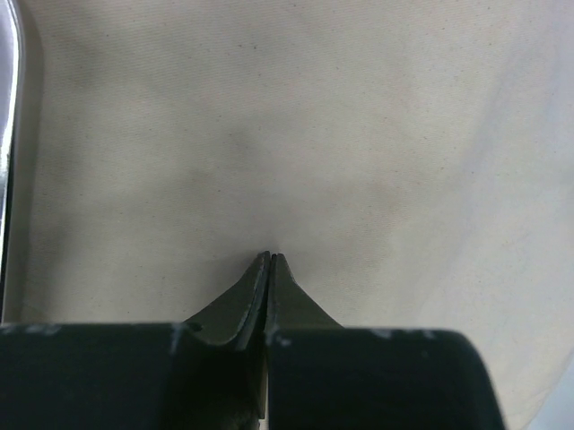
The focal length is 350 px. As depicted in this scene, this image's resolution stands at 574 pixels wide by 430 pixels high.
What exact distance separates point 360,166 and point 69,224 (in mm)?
110

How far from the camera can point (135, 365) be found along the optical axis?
31 millimetres

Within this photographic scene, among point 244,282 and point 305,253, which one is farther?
point 305,253

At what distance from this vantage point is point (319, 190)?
14.3 centimetres

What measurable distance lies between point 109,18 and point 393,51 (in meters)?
0.10

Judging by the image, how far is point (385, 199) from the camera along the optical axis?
154mm

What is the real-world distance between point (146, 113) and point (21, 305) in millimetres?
82

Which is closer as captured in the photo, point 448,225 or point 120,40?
point 120,40

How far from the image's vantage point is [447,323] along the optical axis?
19.8 cm

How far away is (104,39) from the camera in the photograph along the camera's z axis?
103 mm

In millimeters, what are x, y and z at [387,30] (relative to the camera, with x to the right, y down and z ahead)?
(37, -69, 128)

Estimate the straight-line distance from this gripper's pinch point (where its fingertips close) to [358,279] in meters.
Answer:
0.04

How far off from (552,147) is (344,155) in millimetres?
116

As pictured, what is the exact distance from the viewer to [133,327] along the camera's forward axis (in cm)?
3.3

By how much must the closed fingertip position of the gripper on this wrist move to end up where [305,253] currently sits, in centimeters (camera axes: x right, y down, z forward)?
(1.4, -0.3, 0.2)

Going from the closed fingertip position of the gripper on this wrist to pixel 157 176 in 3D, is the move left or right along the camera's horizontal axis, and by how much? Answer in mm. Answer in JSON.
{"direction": "left", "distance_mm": 39}

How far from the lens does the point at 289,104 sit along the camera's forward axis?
4.99 inches

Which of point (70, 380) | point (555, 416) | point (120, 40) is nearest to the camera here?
point (70, 380)

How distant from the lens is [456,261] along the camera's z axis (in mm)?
182

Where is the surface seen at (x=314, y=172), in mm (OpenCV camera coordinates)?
(11, -18, 139)

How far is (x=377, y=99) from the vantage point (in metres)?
0.14

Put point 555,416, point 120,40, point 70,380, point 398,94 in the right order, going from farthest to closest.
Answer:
point 555,416 > point 398,94 > point 120,40 > point 70,380

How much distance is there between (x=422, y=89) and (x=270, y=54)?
64mm

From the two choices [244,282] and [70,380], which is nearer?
[70,380]

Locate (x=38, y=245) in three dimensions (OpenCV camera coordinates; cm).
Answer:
(-8.4, 0.9, 11.9)

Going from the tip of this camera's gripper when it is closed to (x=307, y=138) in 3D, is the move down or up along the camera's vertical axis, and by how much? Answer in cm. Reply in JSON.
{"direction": "up", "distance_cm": 4.8}

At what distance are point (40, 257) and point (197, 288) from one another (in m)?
0.06
